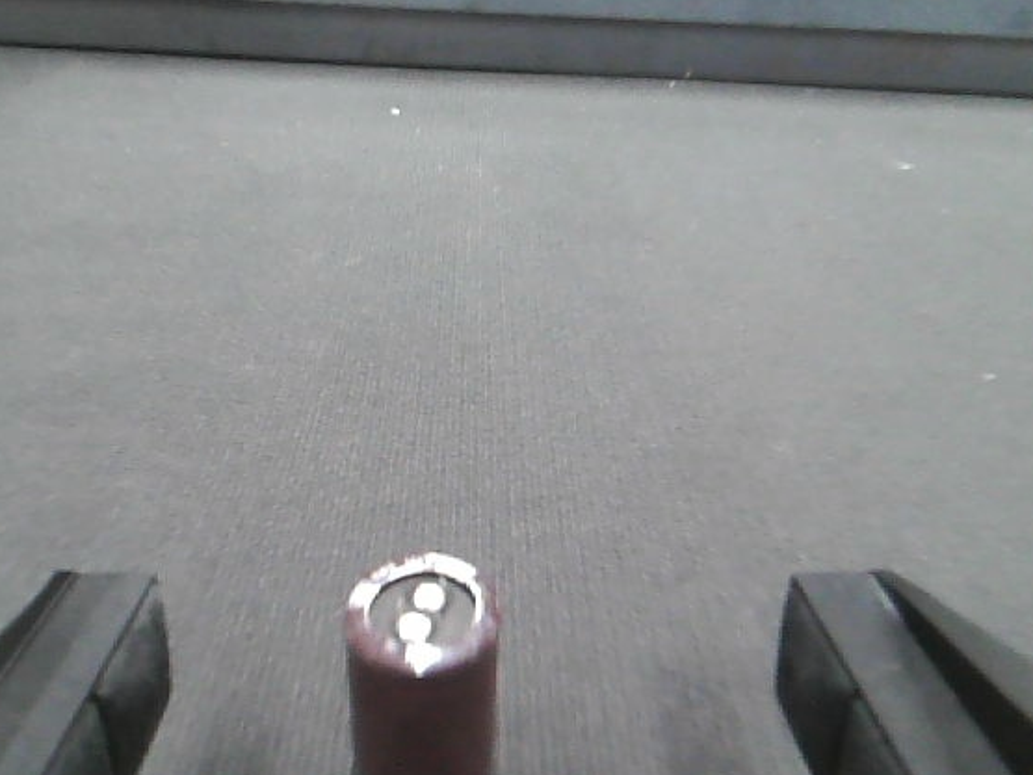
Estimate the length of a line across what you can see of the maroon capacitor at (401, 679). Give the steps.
Physical span ≈ 2.5 cm
Edges: (350, 679), (495, 679)
Span in the image = 495 − 350 = 145 px
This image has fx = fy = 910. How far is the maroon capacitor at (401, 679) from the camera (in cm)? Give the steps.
Depth = focal length × physical span ÷ span in the image = 910 × 2.5 ÷ 145 = 15.7 cm
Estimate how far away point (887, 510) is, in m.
0.27
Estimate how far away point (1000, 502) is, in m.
0.28
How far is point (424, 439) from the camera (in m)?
0.28
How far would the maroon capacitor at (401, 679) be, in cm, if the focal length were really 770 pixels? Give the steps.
Depth = focal length × physical span ÷ span in the image = 770 × 2.5 ÷ 145 = 13.3 cm
